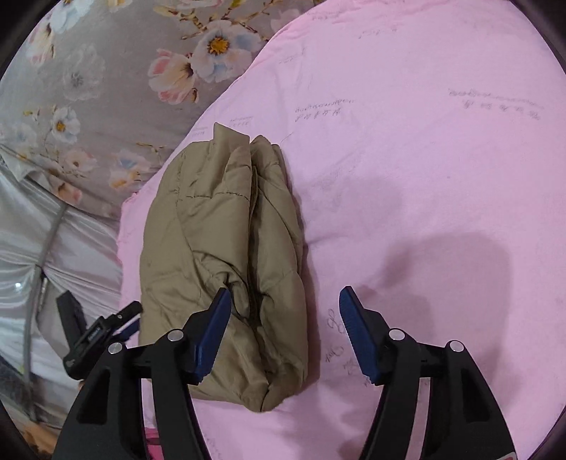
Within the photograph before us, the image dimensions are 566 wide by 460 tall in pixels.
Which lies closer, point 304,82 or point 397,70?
point 397,70

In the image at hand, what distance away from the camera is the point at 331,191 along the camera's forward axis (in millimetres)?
184

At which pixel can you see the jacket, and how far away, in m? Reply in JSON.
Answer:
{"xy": [219, 254], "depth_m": 0.152}

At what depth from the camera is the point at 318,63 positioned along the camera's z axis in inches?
11.81

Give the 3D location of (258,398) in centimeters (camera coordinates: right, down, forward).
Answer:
(-1.7, 10.9, 11.8)

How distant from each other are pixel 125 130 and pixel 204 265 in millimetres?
785

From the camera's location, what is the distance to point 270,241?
0.538 feet

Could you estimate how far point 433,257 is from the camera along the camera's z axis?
110 mm

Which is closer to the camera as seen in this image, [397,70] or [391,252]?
[391,252]

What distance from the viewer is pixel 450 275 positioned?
99 millimetres

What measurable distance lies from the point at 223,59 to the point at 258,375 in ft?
2.466

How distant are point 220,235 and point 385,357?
0.132 meters

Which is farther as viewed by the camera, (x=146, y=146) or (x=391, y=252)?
(x=146, y=146)

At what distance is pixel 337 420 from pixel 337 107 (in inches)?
12.00

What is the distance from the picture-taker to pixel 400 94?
0.163 metres

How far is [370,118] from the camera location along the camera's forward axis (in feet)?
0.598

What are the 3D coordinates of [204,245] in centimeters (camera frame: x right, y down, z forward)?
(-6.0, 0.6, 15.9)

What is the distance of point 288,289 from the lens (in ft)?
0.478

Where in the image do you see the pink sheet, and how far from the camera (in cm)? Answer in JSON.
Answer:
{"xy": [424, 177], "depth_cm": 12.9}
